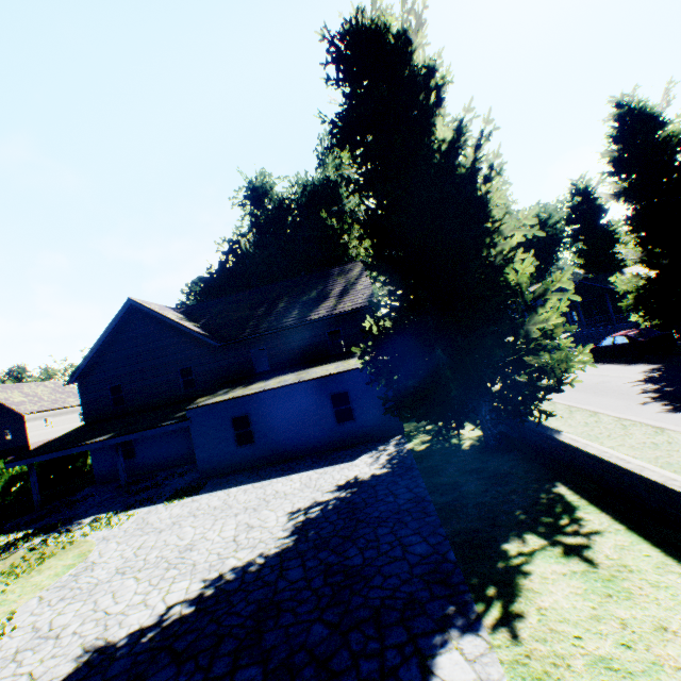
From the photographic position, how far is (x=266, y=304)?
24547mm

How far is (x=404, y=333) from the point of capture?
10.8 m

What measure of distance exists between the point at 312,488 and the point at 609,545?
802 centimetres

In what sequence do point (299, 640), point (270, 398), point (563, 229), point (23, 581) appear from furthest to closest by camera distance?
point (563, 229)
point (270, 398)
point (23, 581)
point (299, 640)

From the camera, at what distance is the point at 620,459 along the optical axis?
630 centimetres

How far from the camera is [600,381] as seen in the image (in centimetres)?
1655

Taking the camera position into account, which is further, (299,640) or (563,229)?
(563,229)

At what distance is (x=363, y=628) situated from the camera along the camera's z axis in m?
4.88

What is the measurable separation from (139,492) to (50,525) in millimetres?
3372

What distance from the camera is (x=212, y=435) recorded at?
54.9ft

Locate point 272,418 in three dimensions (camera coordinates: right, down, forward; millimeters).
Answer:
(-3271, 3786, 16484)

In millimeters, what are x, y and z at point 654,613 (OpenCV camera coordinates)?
(3730, 3238, 4039)

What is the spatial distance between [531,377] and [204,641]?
9.38 meters

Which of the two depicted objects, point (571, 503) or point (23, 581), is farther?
point (23, 581)

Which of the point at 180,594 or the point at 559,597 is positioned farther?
the point at 180,594

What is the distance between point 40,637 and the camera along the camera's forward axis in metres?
6.57

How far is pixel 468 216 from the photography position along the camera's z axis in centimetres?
1055

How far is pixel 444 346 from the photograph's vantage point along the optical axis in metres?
9.97

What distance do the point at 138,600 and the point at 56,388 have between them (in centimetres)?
5405

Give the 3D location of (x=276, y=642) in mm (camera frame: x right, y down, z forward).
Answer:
(-949, 4447, 5020)

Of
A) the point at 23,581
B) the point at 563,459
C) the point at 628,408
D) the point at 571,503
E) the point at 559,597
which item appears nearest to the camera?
the point at 559,597

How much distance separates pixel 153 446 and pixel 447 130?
77.2 ft

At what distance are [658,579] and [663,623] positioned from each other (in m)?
0.78
